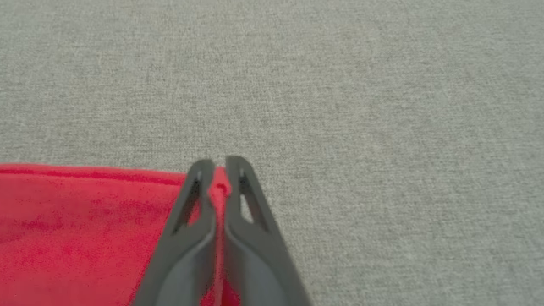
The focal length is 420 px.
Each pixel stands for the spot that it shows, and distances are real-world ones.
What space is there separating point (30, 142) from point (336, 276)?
141 millimetres

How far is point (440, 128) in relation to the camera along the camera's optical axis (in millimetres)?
213

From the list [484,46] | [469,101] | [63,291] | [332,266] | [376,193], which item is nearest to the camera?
[63,291]

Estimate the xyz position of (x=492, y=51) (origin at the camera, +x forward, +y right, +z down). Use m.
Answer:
(0.258, 0.125, -0.059)

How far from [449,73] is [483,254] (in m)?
0.104

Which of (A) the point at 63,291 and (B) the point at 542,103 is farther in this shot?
(B) the point at 542,103

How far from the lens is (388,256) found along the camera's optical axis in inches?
6.67

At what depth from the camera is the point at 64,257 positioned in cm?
13.1

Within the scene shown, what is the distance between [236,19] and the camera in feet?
0.813

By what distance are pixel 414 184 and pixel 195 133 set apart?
0.318 ft

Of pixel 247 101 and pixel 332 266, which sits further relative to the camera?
pixel 247 101

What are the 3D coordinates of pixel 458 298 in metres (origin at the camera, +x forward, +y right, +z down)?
(0.165, 0.067, 0.053)

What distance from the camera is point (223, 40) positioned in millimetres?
233

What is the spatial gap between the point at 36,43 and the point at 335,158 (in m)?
0.173

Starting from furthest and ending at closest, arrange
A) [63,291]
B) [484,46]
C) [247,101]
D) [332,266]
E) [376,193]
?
[484,46], [247,101], [376,193], [332,266], [63,291]

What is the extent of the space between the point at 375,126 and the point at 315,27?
0.256 ft

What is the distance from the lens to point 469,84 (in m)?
0.235

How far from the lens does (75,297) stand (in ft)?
0.414

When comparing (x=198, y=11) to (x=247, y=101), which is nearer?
(x=247, y=101)

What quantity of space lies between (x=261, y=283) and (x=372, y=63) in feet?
0.616

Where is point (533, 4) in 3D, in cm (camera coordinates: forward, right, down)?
(30.1, 17.3, -9.9)

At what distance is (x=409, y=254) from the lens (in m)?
0.171

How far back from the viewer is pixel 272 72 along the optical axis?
0.221 metres
